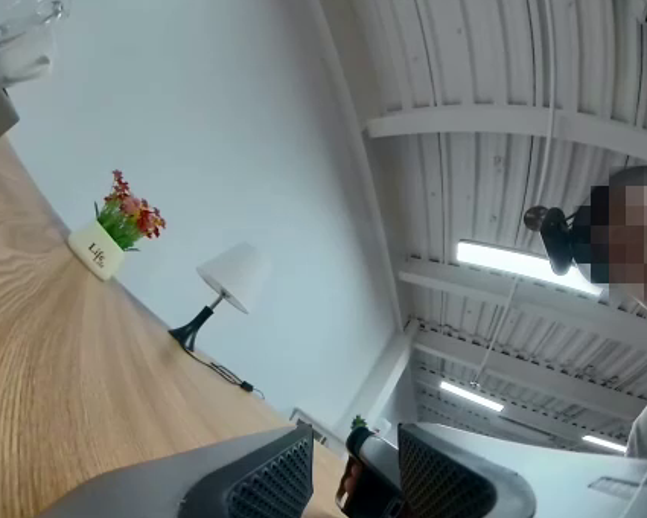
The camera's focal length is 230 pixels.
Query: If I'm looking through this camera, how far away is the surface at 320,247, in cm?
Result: It's about 184.8 cm away.
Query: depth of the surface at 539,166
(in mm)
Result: The surface at 539,166 sits about 1346 mm away.
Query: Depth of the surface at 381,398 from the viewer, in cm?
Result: Estimated at 251.6 cm.
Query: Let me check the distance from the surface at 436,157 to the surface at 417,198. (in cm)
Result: It comes to 48.7 cm.
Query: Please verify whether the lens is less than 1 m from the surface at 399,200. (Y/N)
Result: N
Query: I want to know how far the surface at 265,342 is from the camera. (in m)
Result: Around 1.565 m.
